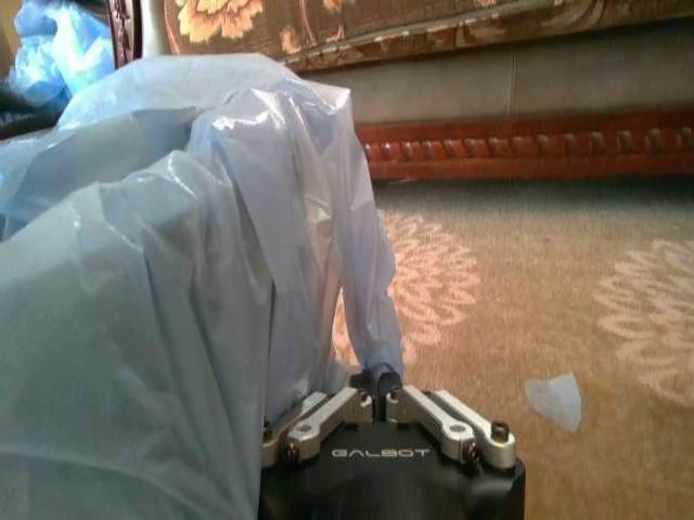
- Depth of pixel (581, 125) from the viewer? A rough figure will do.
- 58 centimetres
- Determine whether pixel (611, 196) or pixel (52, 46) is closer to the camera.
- Pixel (611, 196)
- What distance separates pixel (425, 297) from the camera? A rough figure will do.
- 53 centimetres
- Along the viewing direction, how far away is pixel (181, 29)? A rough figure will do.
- 66 centimetres
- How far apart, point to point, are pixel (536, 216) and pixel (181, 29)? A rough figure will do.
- 73 centimetres
